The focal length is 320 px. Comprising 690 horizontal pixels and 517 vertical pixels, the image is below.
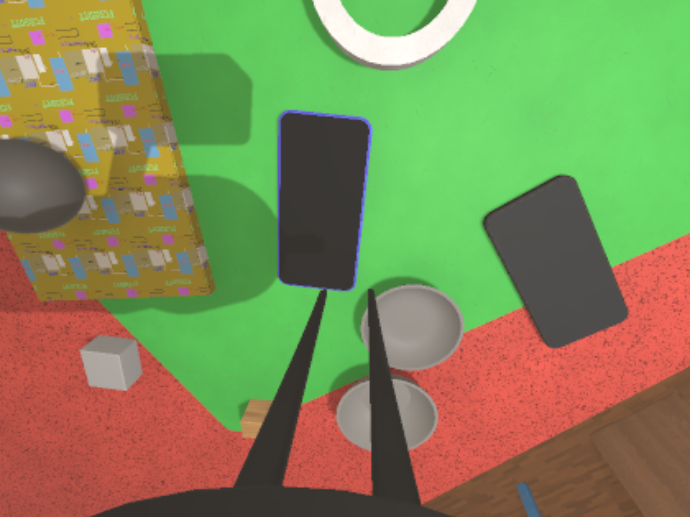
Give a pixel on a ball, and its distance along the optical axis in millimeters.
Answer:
(17,186), 212 millimeters

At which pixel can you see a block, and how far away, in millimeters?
(253,417), 341 millimeters

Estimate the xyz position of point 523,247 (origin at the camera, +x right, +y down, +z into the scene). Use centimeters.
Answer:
(14.8, -1.0, 26.0)

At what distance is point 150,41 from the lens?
232mm

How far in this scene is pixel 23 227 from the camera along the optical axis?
22.8 centimetres

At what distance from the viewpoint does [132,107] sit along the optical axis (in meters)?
0.242

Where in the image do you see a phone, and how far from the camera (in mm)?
[321,197], 259 mm

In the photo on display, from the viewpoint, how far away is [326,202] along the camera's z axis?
10.24 inches

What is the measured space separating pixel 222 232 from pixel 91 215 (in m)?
0.108

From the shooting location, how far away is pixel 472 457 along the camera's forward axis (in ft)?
1.223

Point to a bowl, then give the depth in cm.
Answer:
[416, 327], 30.4 cm

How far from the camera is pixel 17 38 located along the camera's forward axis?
23.0 centimetres

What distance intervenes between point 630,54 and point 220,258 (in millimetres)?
350

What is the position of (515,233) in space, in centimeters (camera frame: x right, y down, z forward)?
(13.9, -2.0, 25.6)

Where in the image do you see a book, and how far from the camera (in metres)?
(81, 102), 0.244 metres

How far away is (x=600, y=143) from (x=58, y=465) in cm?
70.1

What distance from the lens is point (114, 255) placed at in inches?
11.53

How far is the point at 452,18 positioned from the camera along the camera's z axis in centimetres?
19.1

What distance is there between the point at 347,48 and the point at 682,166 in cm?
26.5
